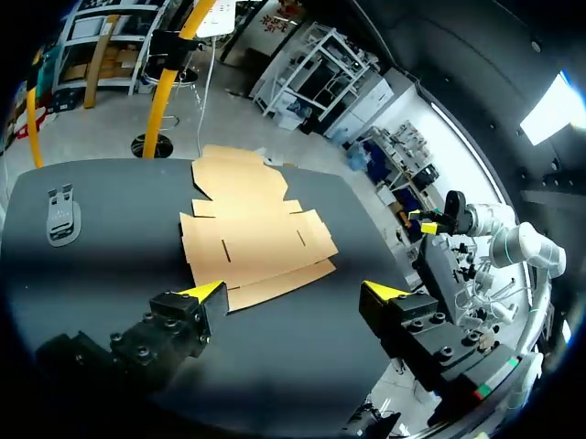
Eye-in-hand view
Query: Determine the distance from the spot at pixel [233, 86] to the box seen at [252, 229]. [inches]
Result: 138.5 inches
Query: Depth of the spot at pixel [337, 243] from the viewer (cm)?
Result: 53.9 centimeters
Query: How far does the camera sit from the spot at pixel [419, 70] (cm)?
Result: 299.1 centimeters
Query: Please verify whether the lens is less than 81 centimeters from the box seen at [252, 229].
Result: yes
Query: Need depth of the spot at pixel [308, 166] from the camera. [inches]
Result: 99.7 inches
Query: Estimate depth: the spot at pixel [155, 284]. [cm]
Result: 21.0 centimeters
